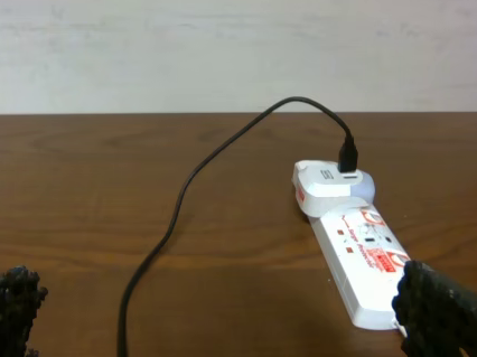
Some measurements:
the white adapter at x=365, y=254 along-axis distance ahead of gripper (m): 0.173
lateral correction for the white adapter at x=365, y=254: right
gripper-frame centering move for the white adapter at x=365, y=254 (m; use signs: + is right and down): (0.129, 0.120)
